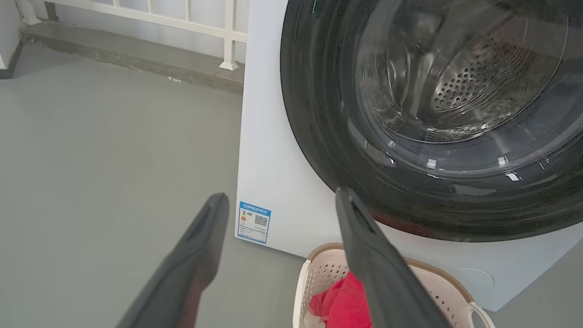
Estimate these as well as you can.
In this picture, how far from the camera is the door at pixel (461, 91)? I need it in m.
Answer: 0.363
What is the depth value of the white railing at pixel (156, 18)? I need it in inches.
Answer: 42.2
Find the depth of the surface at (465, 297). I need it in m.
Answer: 0.441
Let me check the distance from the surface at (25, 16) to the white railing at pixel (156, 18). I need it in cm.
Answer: 72.4
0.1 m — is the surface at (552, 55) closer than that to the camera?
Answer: no
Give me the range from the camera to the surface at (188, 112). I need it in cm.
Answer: 100.7
